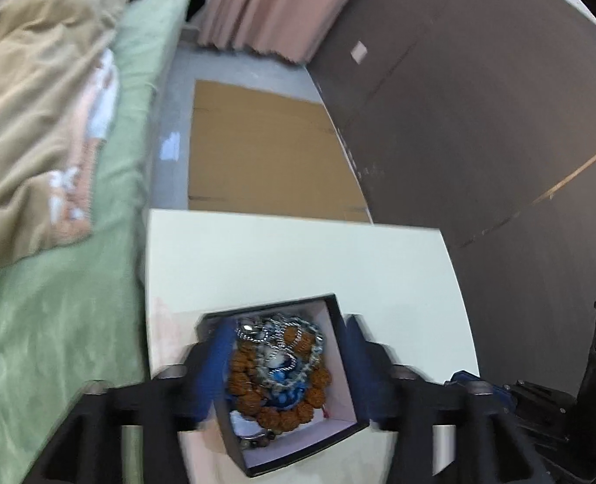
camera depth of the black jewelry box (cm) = 19.7
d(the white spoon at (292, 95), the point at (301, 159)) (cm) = not found
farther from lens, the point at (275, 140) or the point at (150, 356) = point at (275, 140)
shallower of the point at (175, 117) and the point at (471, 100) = point at (471, 100)
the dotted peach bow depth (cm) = not visible
